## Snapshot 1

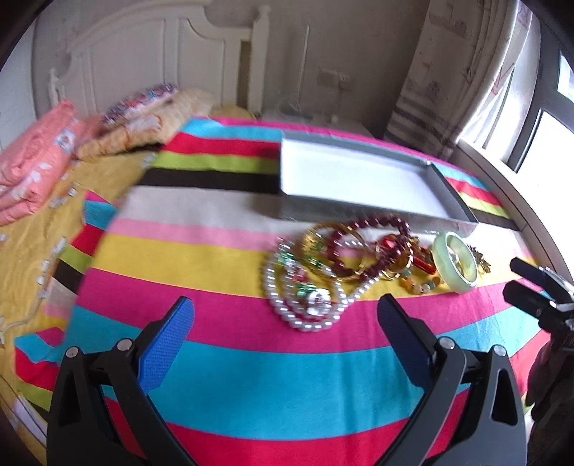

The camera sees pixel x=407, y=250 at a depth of 18.6 centimetres.
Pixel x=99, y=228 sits 34.8 centimetres from the camera.
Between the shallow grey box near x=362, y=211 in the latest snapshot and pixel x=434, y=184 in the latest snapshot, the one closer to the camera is the shallow grey box near x=362, y=211 in the latest snapshot.
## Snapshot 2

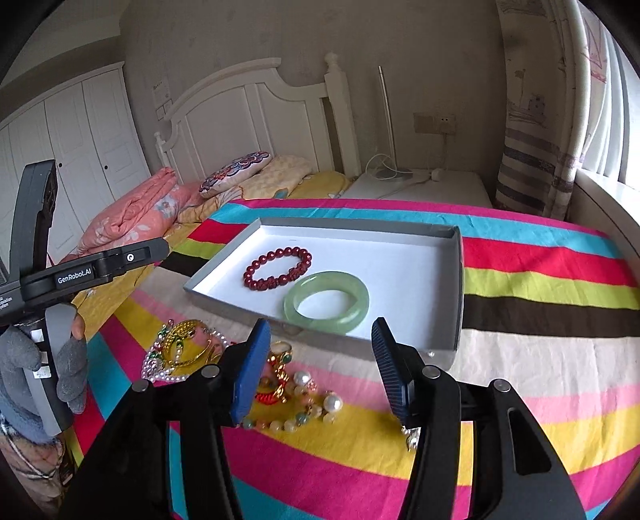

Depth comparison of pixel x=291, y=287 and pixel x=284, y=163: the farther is pixel x=284, y=163.
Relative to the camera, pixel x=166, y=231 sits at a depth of 103.9 centimetres.
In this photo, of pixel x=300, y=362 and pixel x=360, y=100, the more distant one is pixel x=360, y=100.
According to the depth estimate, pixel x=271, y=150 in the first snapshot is 33.6 centimetres from the camera.
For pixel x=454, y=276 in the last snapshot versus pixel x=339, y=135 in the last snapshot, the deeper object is pixel x=339, y=135 in the last snapshot.
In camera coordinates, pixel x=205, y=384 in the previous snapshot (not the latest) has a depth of 11.7 centimetres.
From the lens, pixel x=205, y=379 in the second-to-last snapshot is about 11.9 centimetres away.
